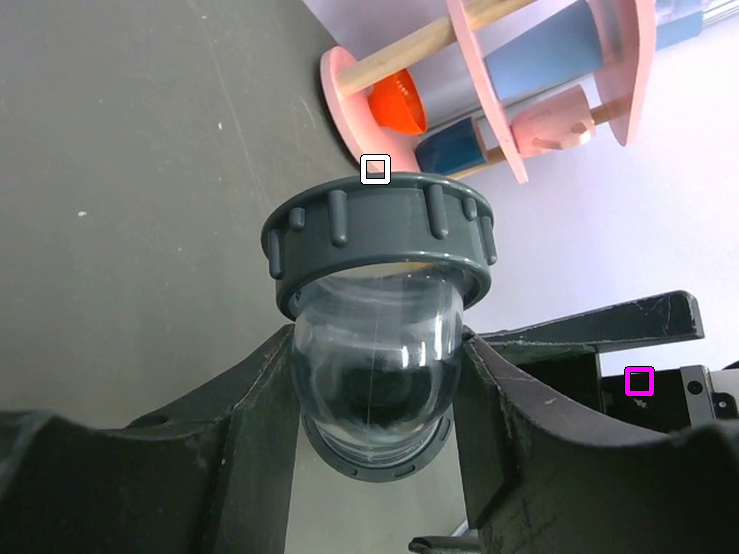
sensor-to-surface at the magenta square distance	221 mm
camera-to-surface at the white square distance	603 mm
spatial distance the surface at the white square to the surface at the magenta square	449 mm
